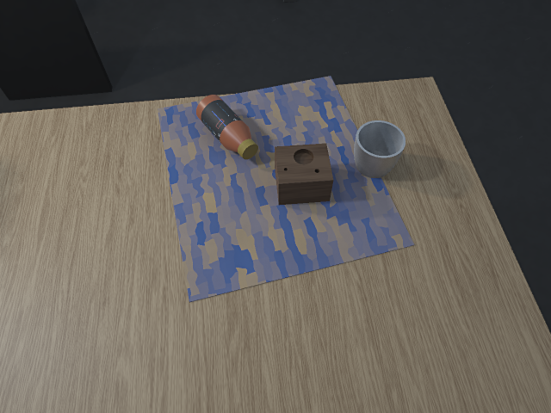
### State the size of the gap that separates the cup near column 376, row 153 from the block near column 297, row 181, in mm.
43 mm

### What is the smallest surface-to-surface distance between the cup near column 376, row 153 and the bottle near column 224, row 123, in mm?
146 mm

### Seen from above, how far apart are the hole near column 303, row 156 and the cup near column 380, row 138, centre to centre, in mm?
116 mm

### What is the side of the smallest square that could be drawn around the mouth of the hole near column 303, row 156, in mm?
29 mm

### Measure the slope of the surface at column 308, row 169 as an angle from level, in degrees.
0 degrees

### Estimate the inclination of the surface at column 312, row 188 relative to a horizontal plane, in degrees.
90 degrees

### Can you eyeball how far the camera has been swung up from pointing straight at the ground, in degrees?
32 degrees

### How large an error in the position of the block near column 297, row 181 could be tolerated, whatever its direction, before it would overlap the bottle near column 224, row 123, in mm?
34 mm

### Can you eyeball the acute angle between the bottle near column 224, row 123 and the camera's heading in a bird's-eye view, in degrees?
37 degrees

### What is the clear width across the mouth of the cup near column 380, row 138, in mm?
65 mm

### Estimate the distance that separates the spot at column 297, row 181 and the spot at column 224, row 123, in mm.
159 mm

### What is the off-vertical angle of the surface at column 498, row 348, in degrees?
90 degrees

